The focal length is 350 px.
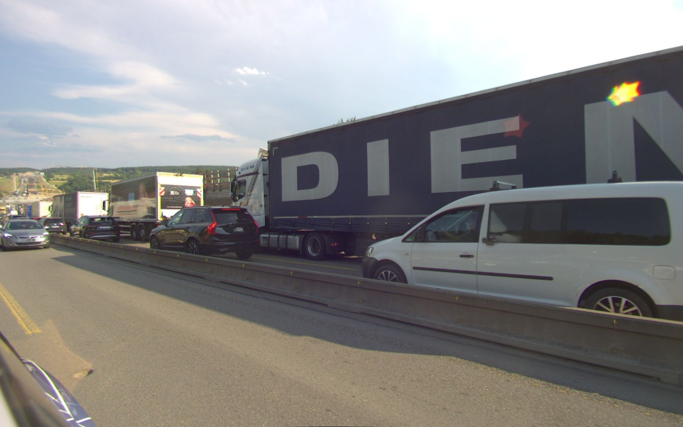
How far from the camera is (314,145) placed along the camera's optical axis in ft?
36.5

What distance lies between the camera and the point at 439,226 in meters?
5.34

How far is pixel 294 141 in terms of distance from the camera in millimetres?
11756

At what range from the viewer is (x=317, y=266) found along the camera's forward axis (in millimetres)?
10149

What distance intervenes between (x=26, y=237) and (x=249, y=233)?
47.5 ft

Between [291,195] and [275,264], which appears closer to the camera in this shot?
[275,264]

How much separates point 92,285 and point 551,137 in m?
10.0

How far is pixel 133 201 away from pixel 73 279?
581 inches

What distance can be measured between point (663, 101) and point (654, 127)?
430 millimetres

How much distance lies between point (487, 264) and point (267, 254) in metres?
9.91

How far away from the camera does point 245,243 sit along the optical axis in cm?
1039

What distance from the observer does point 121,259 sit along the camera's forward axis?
1220cm

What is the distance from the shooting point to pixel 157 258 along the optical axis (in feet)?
33.1

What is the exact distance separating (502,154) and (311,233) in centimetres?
677

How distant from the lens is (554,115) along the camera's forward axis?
6.86 m

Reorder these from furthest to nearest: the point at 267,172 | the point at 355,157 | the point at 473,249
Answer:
the point at 267,172
the point at 355,157
the point at 473,249

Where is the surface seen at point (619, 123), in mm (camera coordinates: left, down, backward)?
(-4950, -1507, -6211)

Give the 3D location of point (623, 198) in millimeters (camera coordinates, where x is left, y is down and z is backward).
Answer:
(-3224, -149, -3990)

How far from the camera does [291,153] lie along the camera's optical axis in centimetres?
1188

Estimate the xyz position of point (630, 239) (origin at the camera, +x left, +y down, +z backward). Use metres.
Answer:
(-3.16, 0.28, -3.82)

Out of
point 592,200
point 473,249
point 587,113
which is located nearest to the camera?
point 592,200

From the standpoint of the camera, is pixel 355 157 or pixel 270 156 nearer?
pixel 355 157

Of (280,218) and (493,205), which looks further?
(280,218)
